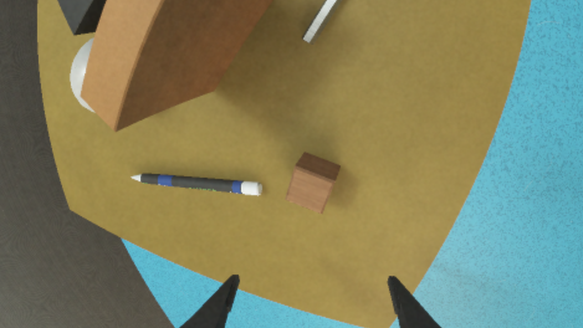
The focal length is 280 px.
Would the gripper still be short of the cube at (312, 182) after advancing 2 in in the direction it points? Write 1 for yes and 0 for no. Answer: 0
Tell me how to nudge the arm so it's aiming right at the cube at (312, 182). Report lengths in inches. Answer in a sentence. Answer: The horizontal and vertical correction to target the cube at (312, 182) is 0.1 in left and 1.7 in up.
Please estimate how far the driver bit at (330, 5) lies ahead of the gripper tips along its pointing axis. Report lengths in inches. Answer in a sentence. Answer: Measured along the approach axis, the fingertips are short of the driver bit at (330, 5) by 1.7 in.
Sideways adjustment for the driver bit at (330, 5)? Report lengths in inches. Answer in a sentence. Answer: The left/right displacement of the driver bit at (330, 5) relative to the tool tip is 0.2 in right.
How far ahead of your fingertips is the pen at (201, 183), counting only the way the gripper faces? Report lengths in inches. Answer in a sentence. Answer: In the pointing direction, the distance still to close between the jaws and the pen at (201, 183) is 2.6 in.
